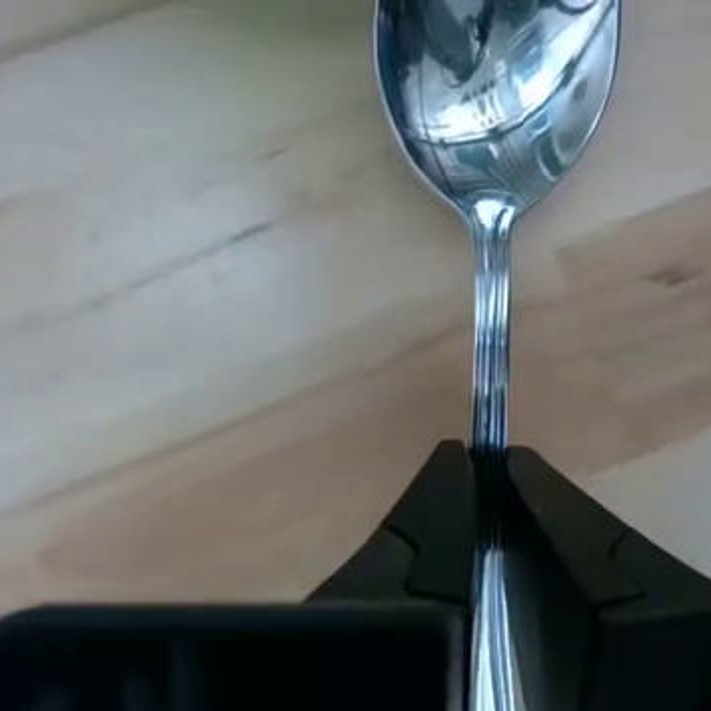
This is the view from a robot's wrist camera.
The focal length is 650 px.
Check the distance from my fingertips to the silver spoon @ (486, 80). (in m)
0.065 m
